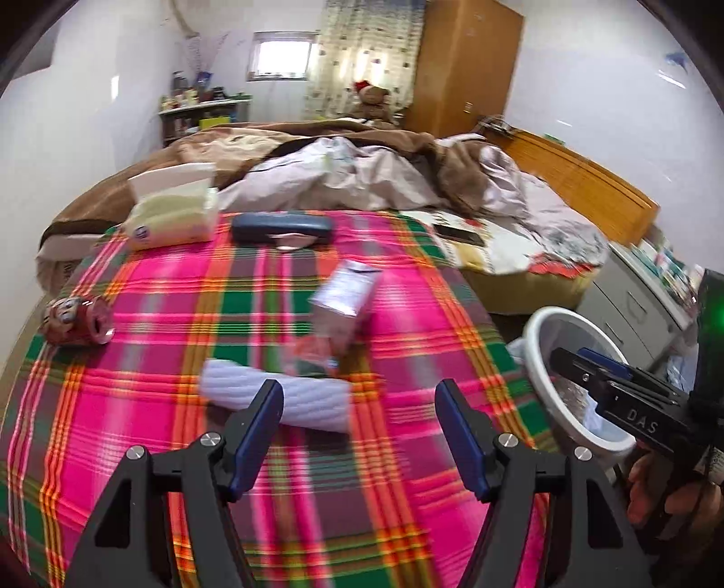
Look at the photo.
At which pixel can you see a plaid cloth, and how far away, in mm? (407, 343), 260 millimetres
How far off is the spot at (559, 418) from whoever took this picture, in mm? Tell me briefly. Close to 215 millimetres.
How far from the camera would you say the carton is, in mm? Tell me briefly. It's about 219 millimetres away.
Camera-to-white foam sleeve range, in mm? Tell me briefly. 173 millimetres, roughly.
